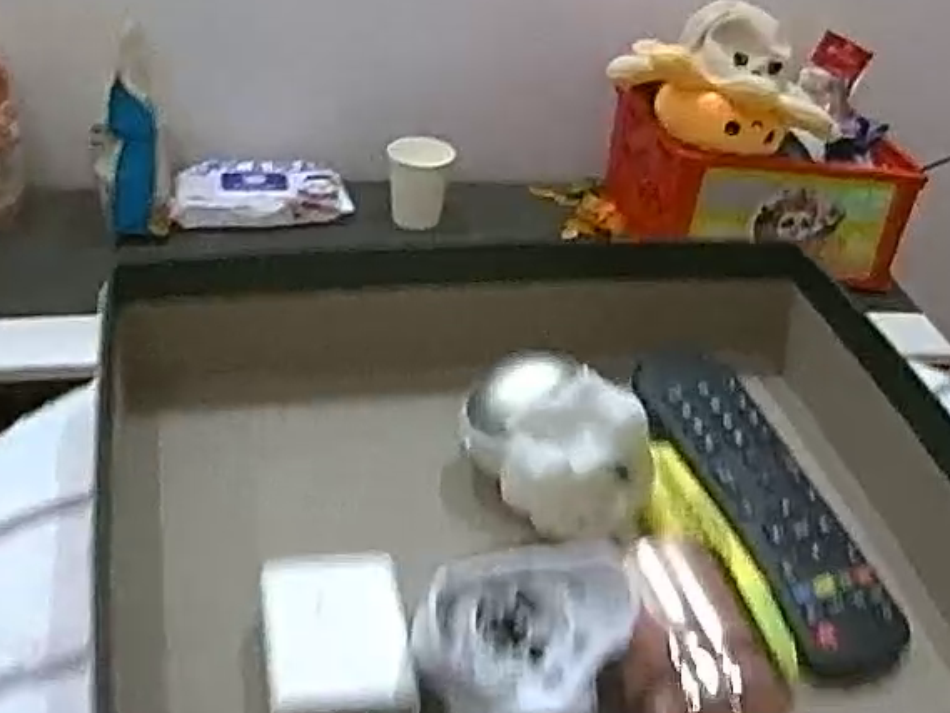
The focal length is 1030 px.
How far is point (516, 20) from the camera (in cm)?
110.9
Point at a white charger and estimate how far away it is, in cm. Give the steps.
Pixel: (339, 672)
Edges: (266, 673), (411, 661)
Span in pixels = sqrt((411 - 266)^2 + (673 - 661)^2) = 145 px
Real span: about 3.8 cm
Distance from the camera = focal length * real span / span in pixels = 1030 * 3.8 / 145 = 27.0 cm
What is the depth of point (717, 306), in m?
0.401
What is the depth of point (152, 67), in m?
1.104
